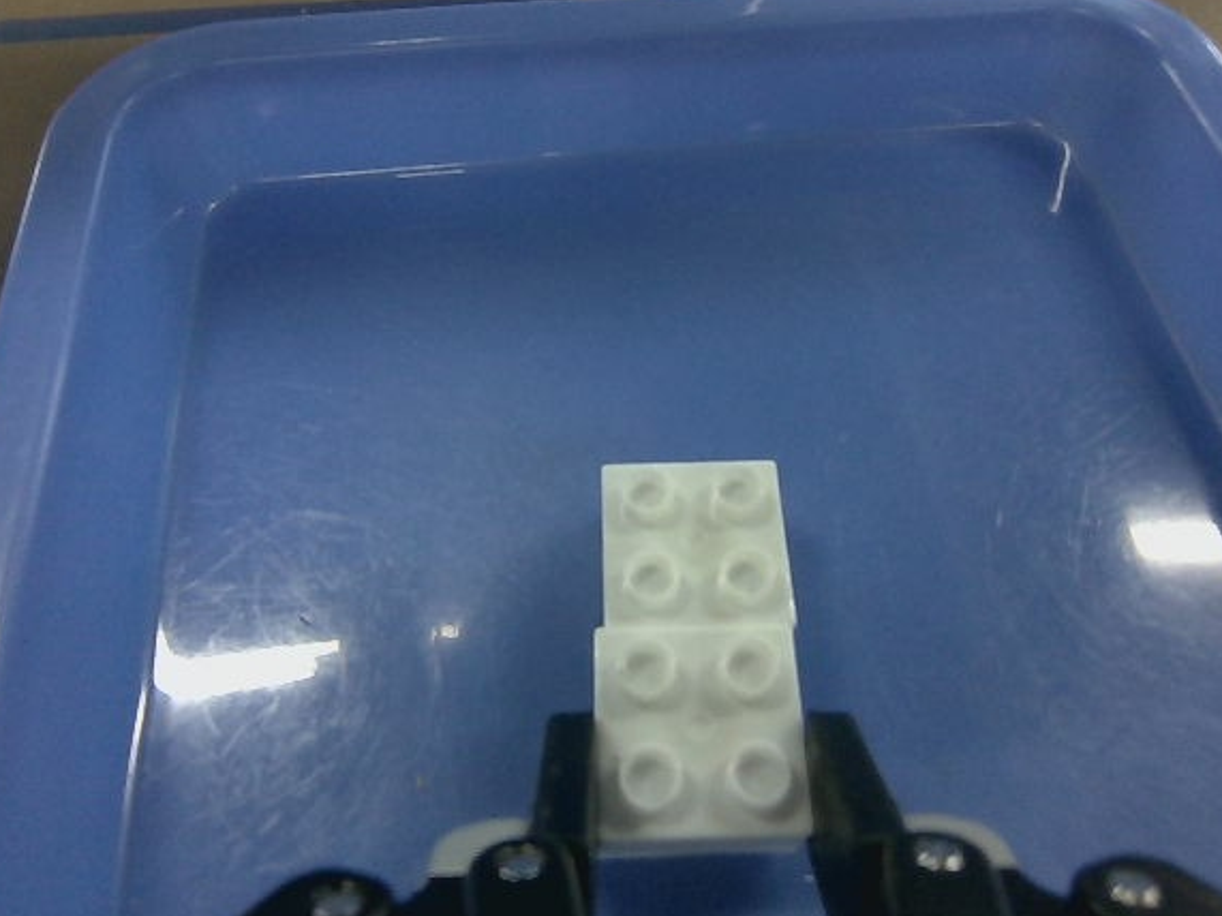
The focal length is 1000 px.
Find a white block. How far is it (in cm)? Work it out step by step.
Position in the image: (696, 555)
Edges: (605, 546), (785, 542)
Size in the image = √((785 - 605)² + (546 - 542)²) = 180 px
True size ≈ 3.1 cm
Depth = focal length · true size / size in the image = 1000 · 3.1 / 180 = 17.2 cm
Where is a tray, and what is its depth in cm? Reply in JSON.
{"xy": [949, 247], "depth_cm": 23.9}
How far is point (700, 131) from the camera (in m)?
0.255
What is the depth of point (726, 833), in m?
0.145
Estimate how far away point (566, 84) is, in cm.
24.2
